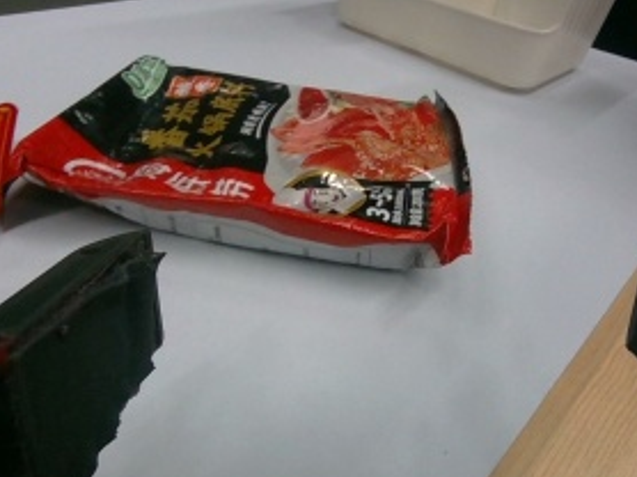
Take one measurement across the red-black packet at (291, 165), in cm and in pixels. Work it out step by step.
Physical size: about 19.6 cm
Opposite edges: (34, 132), (470, 189)
Apparent size = sqrt((470 - 34)^2 + (189 - 132)^2) = 440 px
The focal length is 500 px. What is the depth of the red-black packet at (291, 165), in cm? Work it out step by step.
Distance from the camera = focal length * physical size / apparent size = 500 * 19.6 / 440 = 22.3 cm
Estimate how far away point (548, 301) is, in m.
0.221
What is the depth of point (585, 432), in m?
0.195
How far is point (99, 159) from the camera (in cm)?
24.1
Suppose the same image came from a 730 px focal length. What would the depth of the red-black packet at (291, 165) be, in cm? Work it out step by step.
Distance from the camera = focal length * physical size / apparent size = 730 * 19.6 / 440 = 32.5 cm
